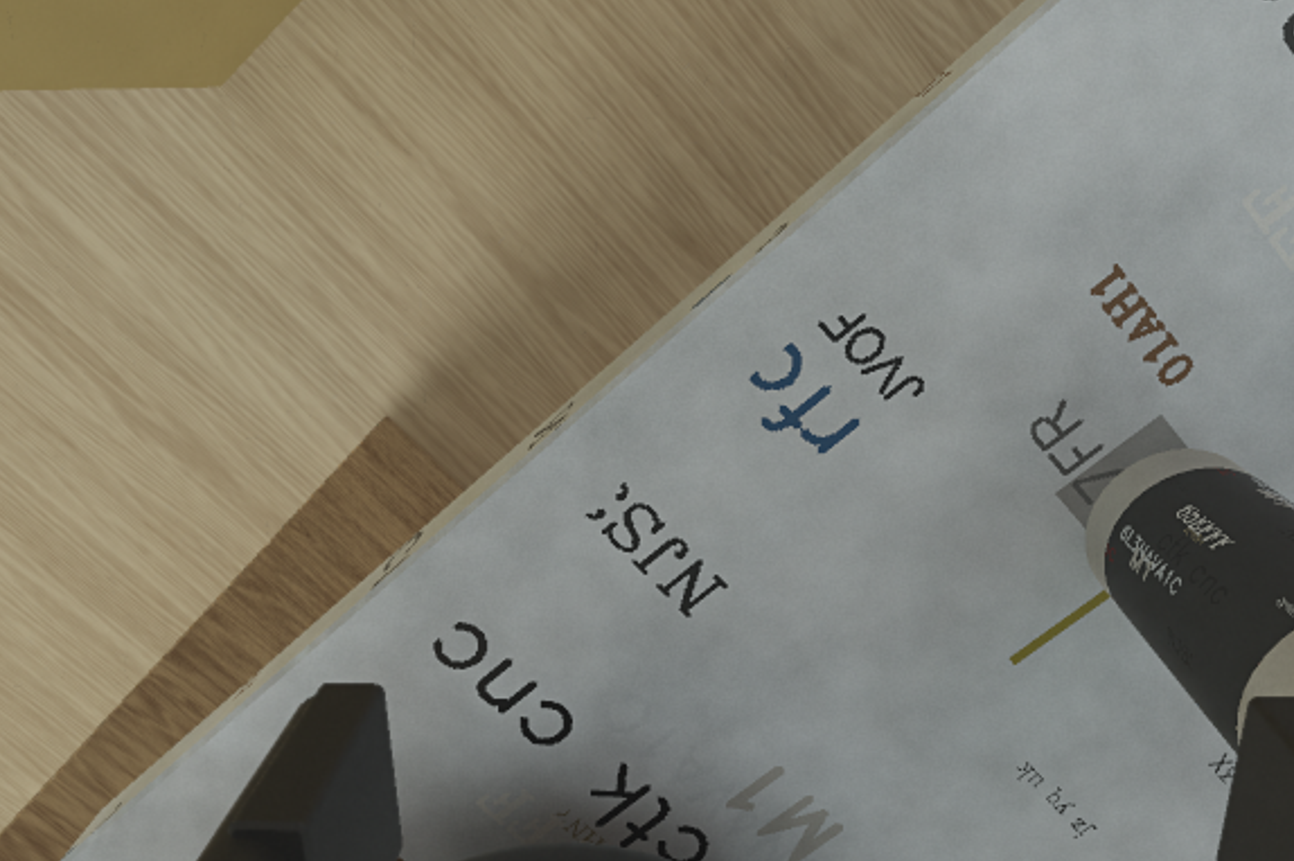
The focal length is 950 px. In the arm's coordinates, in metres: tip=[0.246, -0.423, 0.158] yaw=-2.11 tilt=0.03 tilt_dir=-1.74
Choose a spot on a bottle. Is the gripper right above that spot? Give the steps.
Bottle: pixel (1261, 602)
Spot straight below the gripper: (738, 343)
Error right in the picture ≈ 0.119 m
Error up in the picture ≈ -0.041 m
Picture right, in the arm's axes = (cos(yaw), sin(yaw)) = (cos(-2.11), sin(-2.11)) = (-0.513, -0.858)
Picture up, in the arm's axes = (-sin(yaw), cos(yaw)) = (0.858, -0.513)
Move = error right × picture right + error up × picture up = 0.119 × (-0.513, -0.858) + (-0.041) × (0.858, -0.513) = (-0.096, -0.081) m
Goal = tip + move = (0.246, -0.423) + (-0.096, -0.081) = (0.150, -0.504) m
Distance to move = √((-0.096)² + (-0.081)²) = 0.126 m
Lined up (within 0.02 m)? 0.126 ≥ 0.02, so no
